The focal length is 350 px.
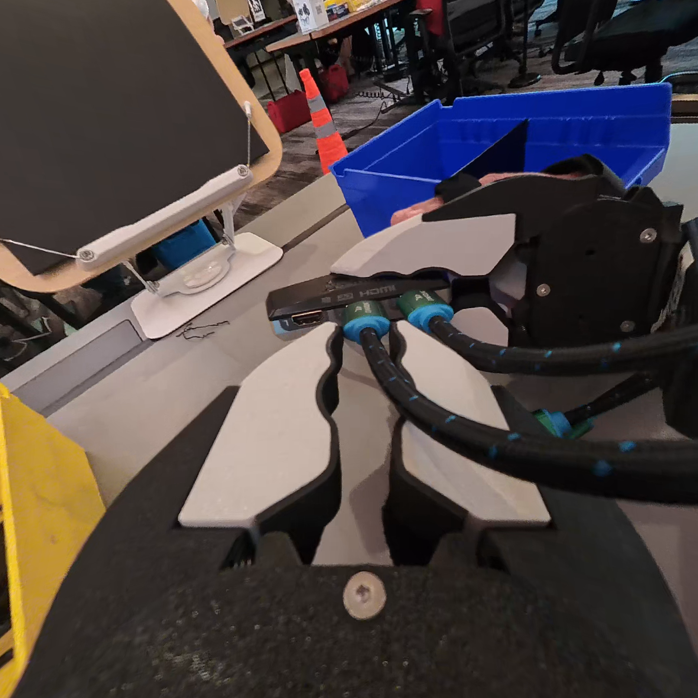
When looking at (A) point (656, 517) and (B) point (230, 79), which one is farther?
(B) point (230, 79)

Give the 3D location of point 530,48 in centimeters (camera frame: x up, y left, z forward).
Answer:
(291.9, -177.0, 331.6)

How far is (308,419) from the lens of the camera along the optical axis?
84 mm

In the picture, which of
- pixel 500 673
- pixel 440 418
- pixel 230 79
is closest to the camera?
pixel 500 673

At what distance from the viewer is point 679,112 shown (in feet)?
3.516

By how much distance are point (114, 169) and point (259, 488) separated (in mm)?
449

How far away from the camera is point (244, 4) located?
3.515 meters

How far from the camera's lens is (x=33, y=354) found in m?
2.143

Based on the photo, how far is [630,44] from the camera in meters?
1.389

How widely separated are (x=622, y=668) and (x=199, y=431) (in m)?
0.082

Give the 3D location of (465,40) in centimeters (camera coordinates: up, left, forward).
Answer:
(211.3, -80.7, 236.9)

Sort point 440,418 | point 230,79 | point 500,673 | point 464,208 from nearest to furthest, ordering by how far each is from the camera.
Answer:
1. point 500,673
2. point 440,418
3. point 464,208
4. point 230,79

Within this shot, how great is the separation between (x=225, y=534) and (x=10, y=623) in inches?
11.82

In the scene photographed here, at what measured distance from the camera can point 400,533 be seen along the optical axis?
22.2 cm

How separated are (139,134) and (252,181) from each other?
120 millimetres

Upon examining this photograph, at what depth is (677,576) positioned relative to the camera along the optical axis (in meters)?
0.165

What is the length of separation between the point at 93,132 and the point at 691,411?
521 mm

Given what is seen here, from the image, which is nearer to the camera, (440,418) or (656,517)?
(440,418)

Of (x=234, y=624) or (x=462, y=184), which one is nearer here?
(x=234, y=624)

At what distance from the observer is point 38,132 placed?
0.369m

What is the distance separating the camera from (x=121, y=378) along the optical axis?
1.471 ft

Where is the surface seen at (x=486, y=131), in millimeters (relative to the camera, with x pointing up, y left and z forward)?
(290, -186, 459)

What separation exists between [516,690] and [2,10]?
0.614 meters
